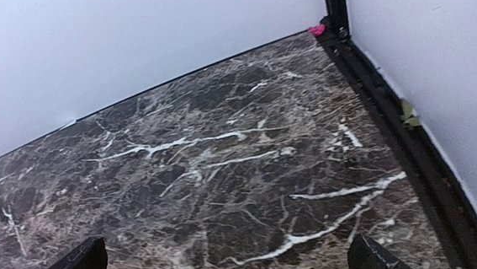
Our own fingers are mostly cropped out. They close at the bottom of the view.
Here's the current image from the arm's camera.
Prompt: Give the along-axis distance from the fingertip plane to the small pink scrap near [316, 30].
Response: 41.6 cm

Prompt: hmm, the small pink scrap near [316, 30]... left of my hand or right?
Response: right

